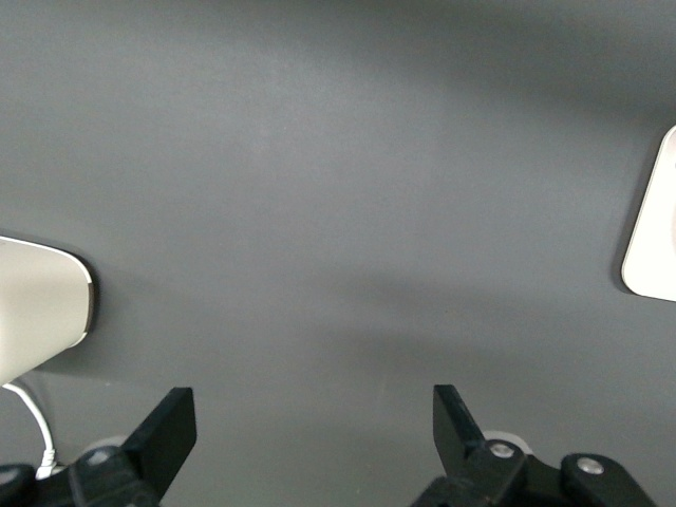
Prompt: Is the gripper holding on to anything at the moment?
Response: No, nothing

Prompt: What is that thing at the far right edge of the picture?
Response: It's a flat white object with rounded corners, only partly in view.

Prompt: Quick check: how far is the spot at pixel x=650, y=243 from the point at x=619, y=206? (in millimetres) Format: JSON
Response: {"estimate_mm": 64}

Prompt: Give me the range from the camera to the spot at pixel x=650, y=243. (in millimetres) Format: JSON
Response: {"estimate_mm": 519}

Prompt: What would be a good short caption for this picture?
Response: Open black gripper fingers in front of a plain grey surface with pale objects at either side.

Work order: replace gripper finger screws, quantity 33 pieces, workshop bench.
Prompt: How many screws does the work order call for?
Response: 33 pieces

